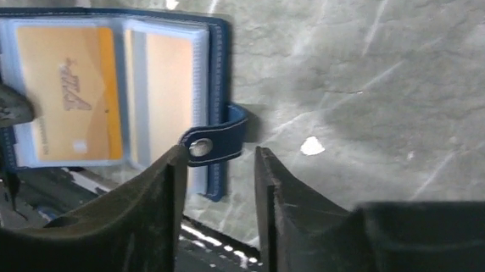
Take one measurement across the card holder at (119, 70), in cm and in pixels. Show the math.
Physical span ≈ 10.0 cm
Edge pixels: (102, 165), (118, 8)
Span in the image = √((118 − 102)² + (165 − 8)²) = 158 px
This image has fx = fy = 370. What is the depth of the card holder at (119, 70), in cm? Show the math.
Distance from the camera = focal length × physical span / span in the image = 370 × 10.0 / 158 = 23.4 cm
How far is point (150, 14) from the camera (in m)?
0.209
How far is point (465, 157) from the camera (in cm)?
14.0
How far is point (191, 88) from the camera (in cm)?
19.2
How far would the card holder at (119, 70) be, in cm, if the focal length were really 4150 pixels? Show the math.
Distance from the camera = focal length × physical span / span in the image = 4150 × 10.0 / 158 = 262.7 cm
